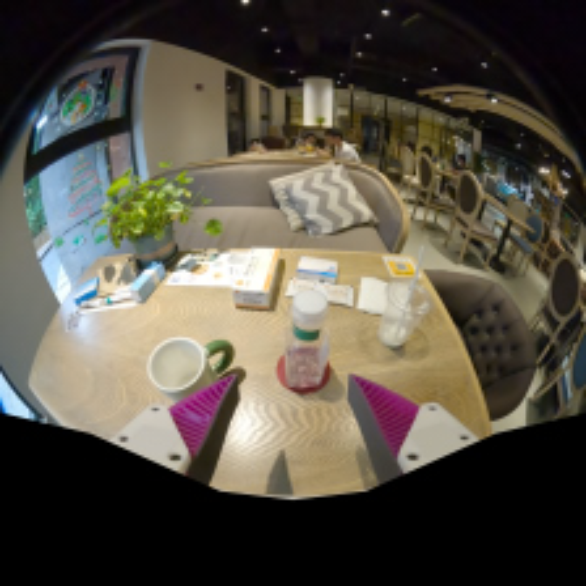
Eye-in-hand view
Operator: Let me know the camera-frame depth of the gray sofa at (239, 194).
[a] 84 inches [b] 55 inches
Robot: b
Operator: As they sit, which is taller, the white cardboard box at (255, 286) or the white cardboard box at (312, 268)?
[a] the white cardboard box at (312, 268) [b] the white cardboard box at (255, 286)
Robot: b
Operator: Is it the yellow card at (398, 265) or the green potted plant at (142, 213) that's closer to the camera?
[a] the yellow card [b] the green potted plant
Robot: b
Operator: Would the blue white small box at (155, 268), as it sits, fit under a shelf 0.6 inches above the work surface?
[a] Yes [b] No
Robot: b
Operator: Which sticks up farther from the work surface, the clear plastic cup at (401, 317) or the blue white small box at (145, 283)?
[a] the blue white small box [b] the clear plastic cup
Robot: b
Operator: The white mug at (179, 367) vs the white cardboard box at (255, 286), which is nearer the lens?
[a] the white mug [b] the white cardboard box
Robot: a
